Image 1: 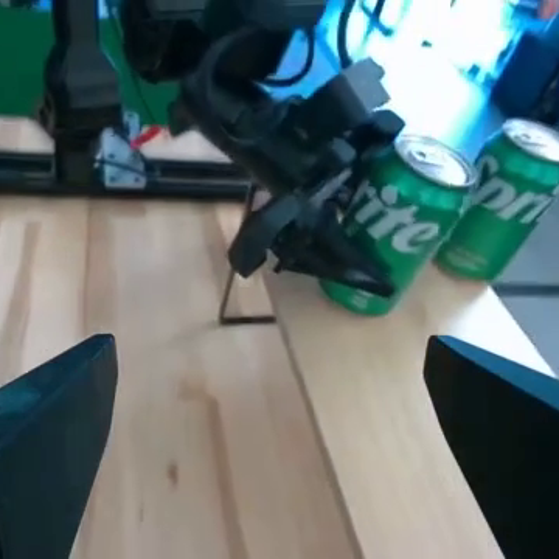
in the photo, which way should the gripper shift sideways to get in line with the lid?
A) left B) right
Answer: B
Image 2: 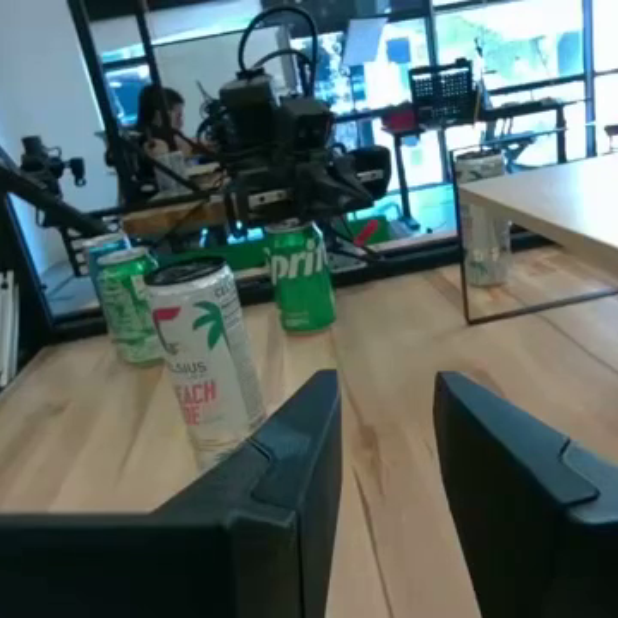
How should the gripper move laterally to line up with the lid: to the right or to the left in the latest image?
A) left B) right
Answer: A
